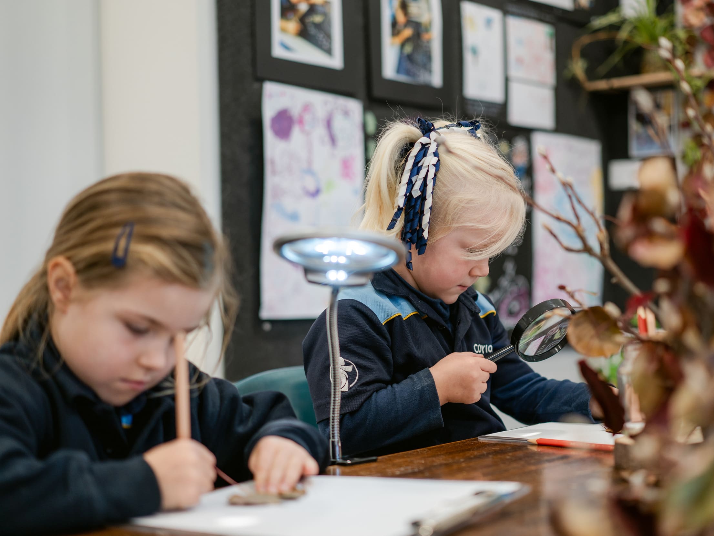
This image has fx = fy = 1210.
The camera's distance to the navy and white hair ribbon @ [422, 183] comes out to 1.48 m.
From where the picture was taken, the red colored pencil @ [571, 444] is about 1.27 m away.
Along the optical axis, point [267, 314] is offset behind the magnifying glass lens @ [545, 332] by 0.57 m.
